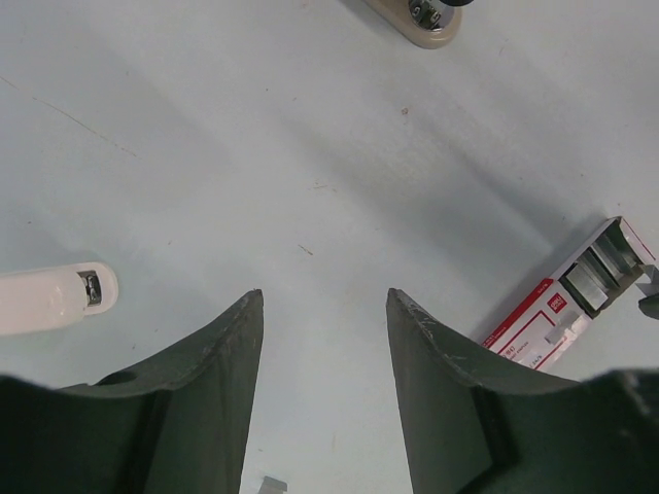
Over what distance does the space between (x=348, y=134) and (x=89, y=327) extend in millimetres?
193

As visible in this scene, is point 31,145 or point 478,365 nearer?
point 478,365

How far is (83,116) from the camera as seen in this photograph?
0.231m

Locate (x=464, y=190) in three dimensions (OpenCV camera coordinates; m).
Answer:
(0.084, -0.038, 0.254)

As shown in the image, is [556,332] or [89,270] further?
[556,332]

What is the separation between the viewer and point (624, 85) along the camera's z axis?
0.263 metres

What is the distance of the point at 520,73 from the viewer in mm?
256

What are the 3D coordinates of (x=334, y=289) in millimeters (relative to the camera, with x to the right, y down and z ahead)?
(1, 24, 248)

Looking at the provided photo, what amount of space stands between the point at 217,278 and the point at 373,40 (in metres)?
0.173

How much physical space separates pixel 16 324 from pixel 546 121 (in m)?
0.318

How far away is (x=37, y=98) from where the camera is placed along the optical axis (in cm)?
22.8

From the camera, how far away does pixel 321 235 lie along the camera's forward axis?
0.246 metres

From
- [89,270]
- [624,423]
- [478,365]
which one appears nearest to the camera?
[624,423]

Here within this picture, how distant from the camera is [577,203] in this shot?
0.262 meters

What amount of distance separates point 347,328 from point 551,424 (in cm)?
20.6

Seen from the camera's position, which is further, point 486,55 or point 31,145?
point 486,55

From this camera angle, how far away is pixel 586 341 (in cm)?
26.7

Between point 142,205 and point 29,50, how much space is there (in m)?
0.106

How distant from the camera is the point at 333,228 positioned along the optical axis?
24.7 centimetres

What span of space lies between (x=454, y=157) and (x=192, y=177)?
162mm

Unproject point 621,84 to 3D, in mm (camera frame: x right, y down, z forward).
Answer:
(190, -109, 262)

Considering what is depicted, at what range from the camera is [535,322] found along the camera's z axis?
0.251 meters

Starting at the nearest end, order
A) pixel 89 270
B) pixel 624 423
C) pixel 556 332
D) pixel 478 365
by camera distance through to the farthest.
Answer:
pixel 624 423
pixel 478 365
pixel 89 270
pixel 556 332
